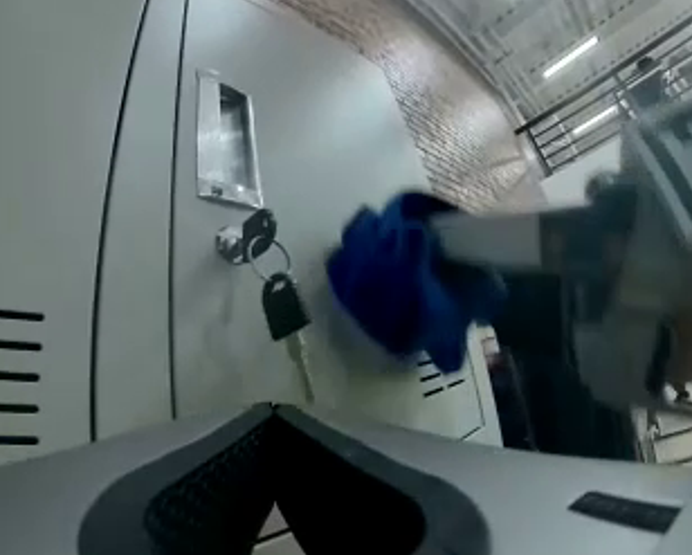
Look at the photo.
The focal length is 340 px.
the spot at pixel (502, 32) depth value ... 3907 mm.
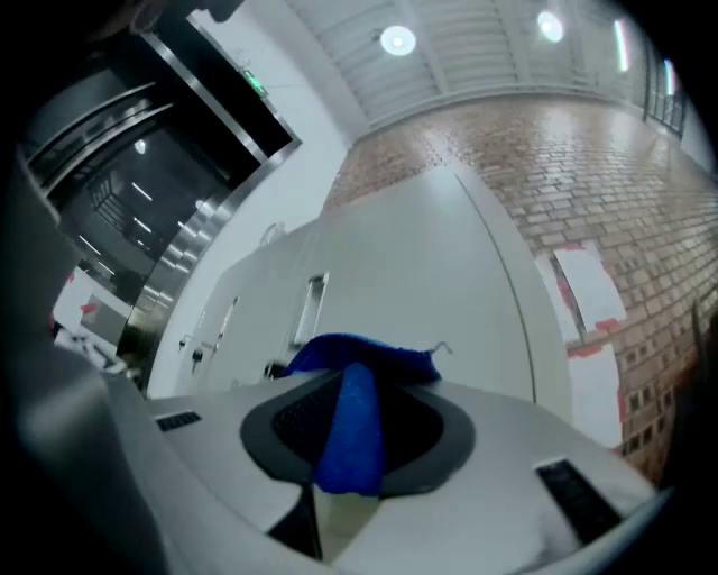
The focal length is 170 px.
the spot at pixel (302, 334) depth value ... 203 mm.
